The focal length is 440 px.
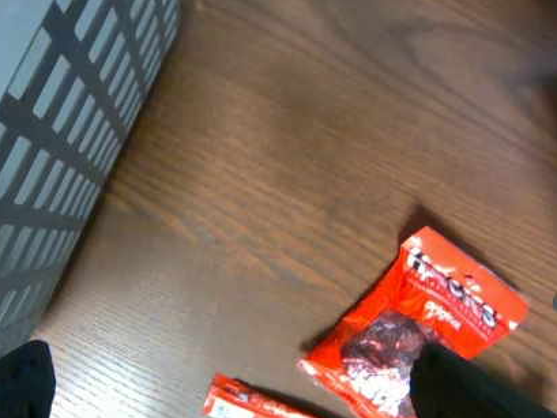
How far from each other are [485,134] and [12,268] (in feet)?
1.298

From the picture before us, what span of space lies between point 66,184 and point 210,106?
0.183 m

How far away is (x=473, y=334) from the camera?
36.3 centimetres

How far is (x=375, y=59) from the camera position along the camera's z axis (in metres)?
0.416

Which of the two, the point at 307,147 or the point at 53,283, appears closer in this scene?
the point at 53,283

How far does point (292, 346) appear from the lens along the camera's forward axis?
1.231 ft

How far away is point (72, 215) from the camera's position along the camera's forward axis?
276mm

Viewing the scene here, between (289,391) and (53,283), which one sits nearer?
(53,283)

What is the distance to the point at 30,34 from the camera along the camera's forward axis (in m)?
0.126

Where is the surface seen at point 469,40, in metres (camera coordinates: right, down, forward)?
(0.176, -0.157, 0.431)

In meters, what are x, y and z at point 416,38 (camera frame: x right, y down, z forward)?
(0.126, -0.157, 0.424)

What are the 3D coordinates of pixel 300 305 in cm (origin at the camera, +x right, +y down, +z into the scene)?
(1.7, 8.2, 38.0)

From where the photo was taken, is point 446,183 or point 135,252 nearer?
point 135,252

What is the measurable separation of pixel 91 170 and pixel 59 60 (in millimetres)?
122

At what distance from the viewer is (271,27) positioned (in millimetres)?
407

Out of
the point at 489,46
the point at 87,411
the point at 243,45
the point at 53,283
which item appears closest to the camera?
the point at 53,283

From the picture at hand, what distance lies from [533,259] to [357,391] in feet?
0.651

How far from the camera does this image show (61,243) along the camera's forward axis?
279 millimetres

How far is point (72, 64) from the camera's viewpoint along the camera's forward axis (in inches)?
6.89

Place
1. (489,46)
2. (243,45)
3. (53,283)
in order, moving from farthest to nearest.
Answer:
(489,46) → (243,45) → (53,283)

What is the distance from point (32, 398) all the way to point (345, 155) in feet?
1.133

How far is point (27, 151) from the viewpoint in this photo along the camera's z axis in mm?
168

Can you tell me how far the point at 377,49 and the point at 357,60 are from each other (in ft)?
0.073
